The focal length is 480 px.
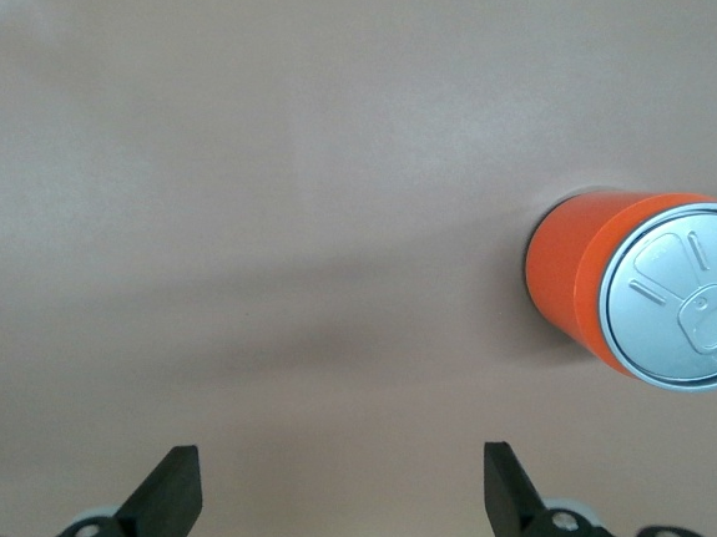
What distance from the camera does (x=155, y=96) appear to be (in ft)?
1.980

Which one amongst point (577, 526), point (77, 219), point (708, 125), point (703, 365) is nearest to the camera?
point (577, 526)

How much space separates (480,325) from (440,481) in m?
0.229

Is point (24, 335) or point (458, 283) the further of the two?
point (24, 335)

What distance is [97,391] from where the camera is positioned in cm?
67.3

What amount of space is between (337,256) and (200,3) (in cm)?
34.4

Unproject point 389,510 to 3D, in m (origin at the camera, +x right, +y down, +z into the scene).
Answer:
(0.044, 0.341, 0.671)

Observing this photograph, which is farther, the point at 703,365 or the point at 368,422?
the point at 368,422

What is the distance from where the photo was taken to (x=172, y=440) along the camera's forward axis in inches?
26.64

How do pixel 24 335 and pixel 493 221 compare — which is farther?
pixel 24 335

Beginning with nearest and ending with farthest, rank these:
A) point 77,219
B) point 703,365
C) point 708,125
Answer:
point 703,365, point 708,125, point 77,219

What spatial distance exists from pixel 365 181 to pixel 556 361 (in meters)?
0.340

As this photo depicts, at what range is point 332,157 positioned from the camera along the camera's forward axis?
60.0 centimetres

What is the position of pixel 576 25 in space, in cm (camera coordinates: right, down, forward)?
(25.5, -28.4, 55.4)

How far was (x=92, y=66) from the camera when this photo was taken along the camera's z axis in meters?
0.603

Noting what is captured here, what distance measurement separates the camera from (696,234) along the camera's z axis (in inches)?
15.32

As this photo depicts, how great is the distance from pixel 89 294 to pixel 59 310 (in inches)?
1.96

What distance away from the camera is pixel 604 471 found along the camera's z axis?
2.095 feet

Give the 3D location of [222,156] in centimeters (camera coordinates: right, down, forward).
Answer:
(-16.9, -14.0, 60.9)

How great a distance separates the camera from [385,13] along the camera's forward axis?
56.8 centimetres

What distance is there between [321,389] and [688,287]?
1.446 feet

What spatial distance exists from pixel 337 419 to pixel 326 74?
0.445m

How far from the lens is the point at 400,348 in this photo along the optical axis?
0.631m
